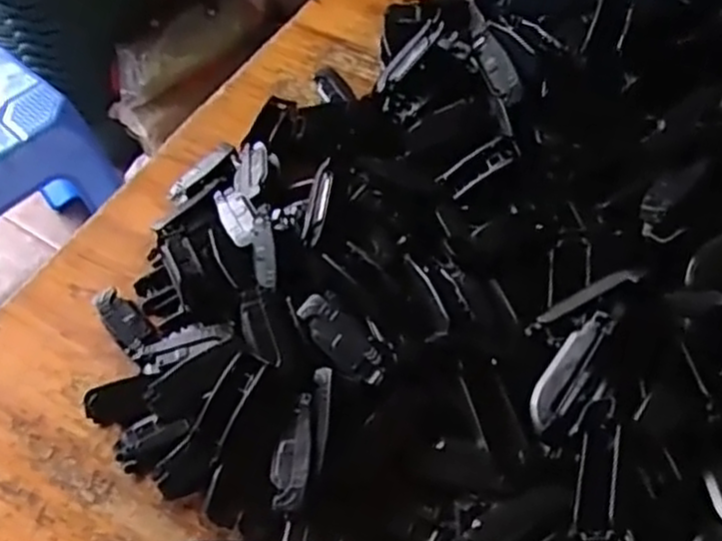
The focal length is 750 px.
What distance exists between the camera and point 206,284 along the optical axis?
35.4cm

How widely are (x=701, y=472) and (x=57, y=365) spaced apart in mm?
287

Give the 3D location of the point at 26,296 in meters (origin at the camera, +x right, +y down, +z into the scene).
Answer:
(-0.178, 0.014, 0.389)

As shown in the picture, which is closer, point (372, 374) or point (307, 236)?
point (372, 374)

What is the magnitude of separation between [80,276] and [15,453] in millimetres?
102

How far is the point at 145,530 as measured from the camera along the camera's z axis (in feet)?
1.038

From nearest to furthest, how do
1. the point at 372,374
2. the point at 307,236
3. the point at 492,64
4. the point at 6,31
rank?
the point at 372,374 < the point at 307,236 < the point at 492,64 < the point at 6,31

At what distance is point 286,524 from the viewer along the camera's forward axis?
30.2cm

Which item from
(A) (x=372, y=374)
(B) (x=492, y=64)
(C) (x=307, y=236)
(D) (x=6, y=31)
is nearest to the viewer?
(A) (x=372, y=374)

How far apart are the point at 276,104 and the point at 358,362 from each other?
0.203 metres

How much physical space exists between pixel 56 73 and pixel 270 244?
1.064m

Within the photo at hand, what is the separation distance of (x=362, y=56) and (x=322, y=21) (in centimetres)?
4.9

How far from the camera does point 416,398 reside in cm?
31.3

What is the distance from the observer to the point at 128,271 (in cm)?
39.2

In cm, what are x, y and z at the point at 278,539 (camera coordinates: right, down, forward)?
(-3.3, 10.8, 29.9)

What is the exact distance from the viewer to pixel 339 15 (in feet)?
1.701

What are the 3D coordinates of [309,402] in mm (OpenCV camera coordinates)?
(-22, 55, 312)

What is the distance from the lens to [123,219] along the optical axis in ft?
1.381

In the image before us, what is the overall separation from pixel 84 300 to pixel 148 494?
11.3cm

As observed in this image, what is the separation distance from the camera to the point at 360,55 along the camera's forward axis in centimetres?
49.2

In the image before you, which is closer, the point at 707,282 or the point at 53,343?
the point at 707,282

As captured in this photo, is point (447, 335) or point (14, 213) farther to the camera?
point (14, 213)

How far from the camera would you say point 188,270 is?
35.5 centimetres
